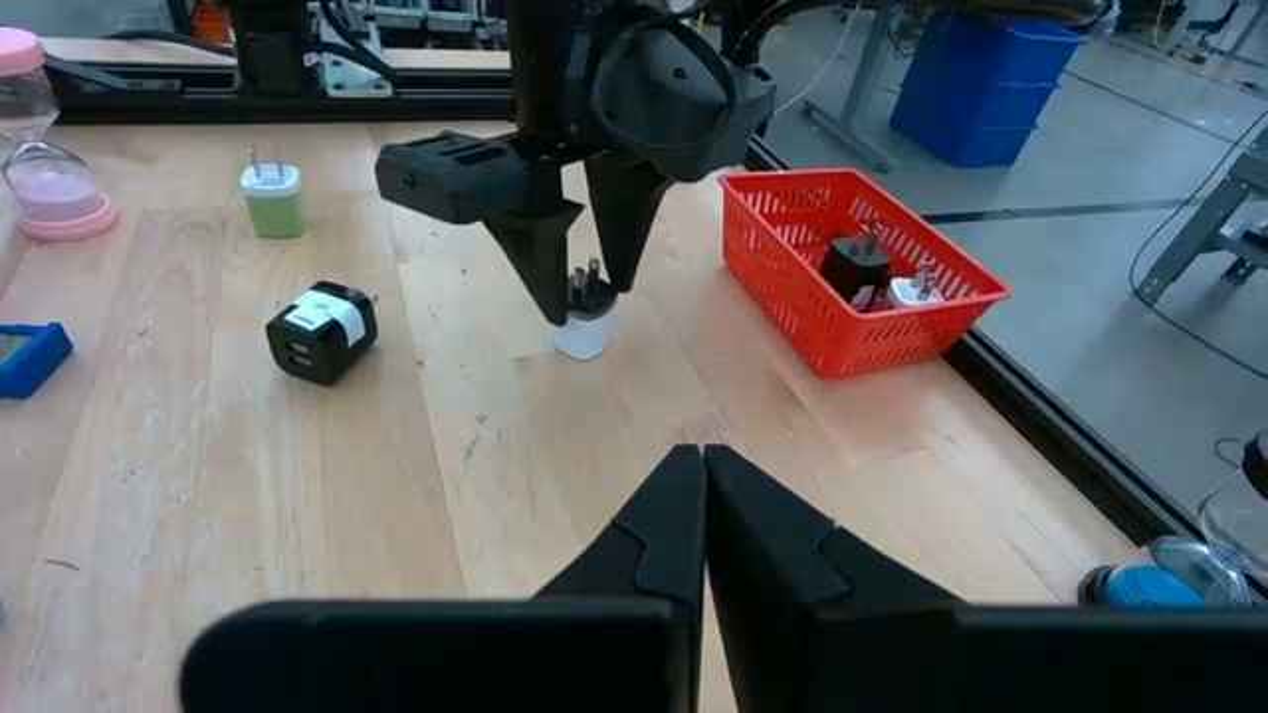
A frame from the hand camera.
- To describe the basket @ (x=789, y=208) compared to the black charger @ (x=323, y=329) in real life, which word is inaccurate, bigger or smaller?
= smaller
- Should I tell someone to clear more table space for the basket @ (x=789, y=208) than for the black charger?
= yes
- Which way should the camera pan to bring the black charger to the centre of the view, left or right?
= left
